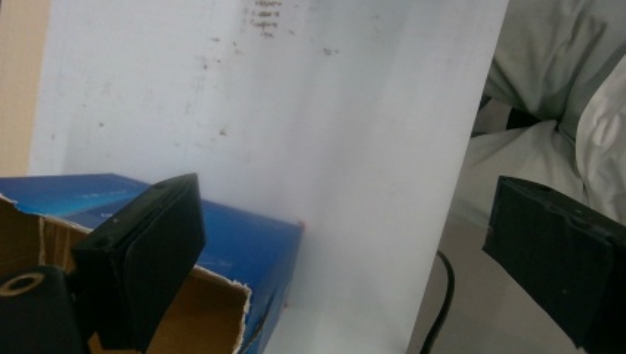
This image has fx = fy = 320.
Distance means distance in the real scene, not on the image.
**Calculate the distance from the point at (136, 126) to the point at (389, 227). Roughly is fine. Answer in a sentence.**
Going straight from the point at (136, 126) to the point at (389, 227) covers 0.31 m.

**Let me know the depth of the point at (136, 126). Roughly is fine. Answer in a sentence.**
The estimated depth of the point at (136, 126) from the camera is 0.37 m.

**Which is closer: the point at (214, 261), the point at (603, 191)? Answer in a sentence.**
Measured from the camera, the closer of the point at (214, 261) and the point at (603, 191) is the point at (214, 261).

